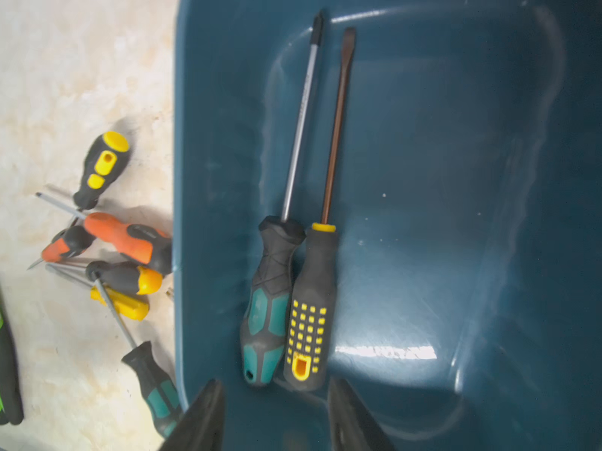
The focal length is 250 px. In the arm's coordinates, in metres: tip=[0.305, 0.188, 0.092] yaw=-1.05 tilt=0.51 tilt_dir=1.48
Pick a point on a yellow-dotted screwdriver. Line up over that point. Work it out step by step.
Yellow-dotted screwdriver: at (308, 312)
Where the gripper would land: (318, 319)
Error right in the picture: about -0.006 m
Error up in the picture: about 0.003 m
Picture right, in the arm's axes = (cos(yaw), sin(yaw)) = (cos(-1.05), sin(-1.05)) = (0.498, -0.867)
Picture up, in the arm's axes = (-sin(yaw), cos(yaw)) = (0.867, 0.498)
Move = error right * picture right + error up * picture up = -0.006 * (0.498, -0.867) + 0.003 * (0.867, 0.498) = (0.000, 0.007) m
Goal = tip + move = (0.305, 0.188) + (0.000, 0.007) = (0.305, 0.195) m
Length of the move = sqrt(0.000^2 + 0.007^2) = 0.007 m
Lined up to begin with (within 0.02 m)? 0.007 < 0.02, so yes
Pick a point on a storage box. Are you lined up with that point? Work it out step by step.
Storage box: at (430, 235)
Where the gripper would land: (318, 319)
Error right in the picture: about 0.052 m
Error up in the picture: about 0.045 m
Picture right, in the arm's axes = (cos(yaw), sin(yaw)) = (cos(-1.05), sin(-1.05)) = (0.498, -0.867)
Picture up, in the arm's axes = (-sin(yaw), cos(yaw)) = (0.867, 0.498)
Move = error right * picture right + error up * picture up = 0.052 * (0.498, -0.867) + 0.045 * (0.867, 0.498) = (0.065, -0.023) m
Goal = tip + move = (0.305, 0.188) + (0.065, -0.023) = (0.370, 0.165) m
Length of the move = sqrt(0.065^2 + (-0.023)^2) = 0.069 m
Lined up (within 0.02 m)? 0.069 >= 0.02, so no
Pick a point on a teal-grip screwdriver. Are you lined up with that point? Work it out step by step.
Teal-grip screwdriver: at (268, 312)
Where the gripper would land: (318, 319)
Error right in the picture: about -0.030 m
Error up in the picture: about 0.000 m
Picture right, in the arm's axes = (cos(yaw), sin(yaw)) = (cos(-1.05), sin(-1.05)) = (0.498, -0.867)
Picture up, in the arm's axes = (-sin(yaw), cos(yaw)) = (0.867, 0.498)
Move = error right * picture right + error up * picture up = -0.030 * (0.498, -0.867) + 0.000 * (0.867, 0.498) = (-0.015, 0.026) m
Goal = tip + move = (0.305, 0.188) + (-0.015, 0.026) = (0.290, 0.214) m
Length of the move = sqrt((-0.015)^2 + 0.026^2) = 0.030 m
Lined up (within 0.02 m)? 0.030 >= 0.02, so no
